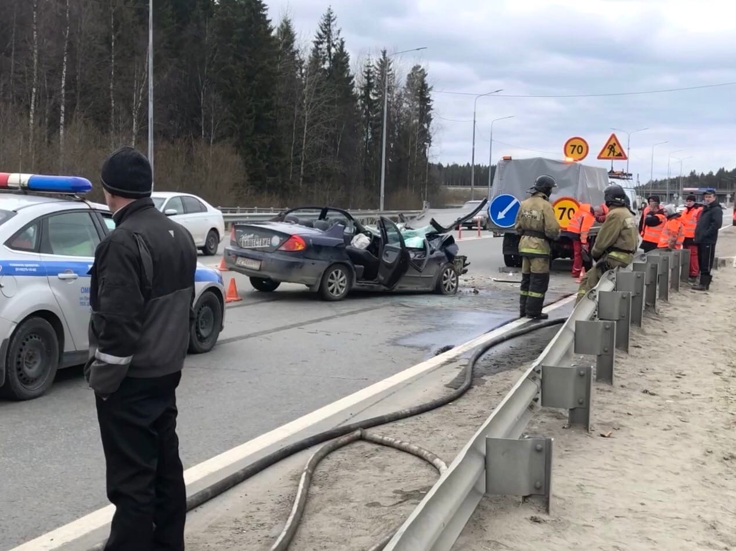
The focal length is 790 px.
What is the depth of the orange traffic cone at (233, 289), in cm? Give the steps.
Edge pixels: (231, 277), (239, 301)
Physical span ≈ 39.6 cm
Span in the image = √((239 - 231)² + (301 - 277)²) = 25 px
Depth = focal length × physical span / span in the image = 790 × 39.6 / 25 = 1251.4 cm
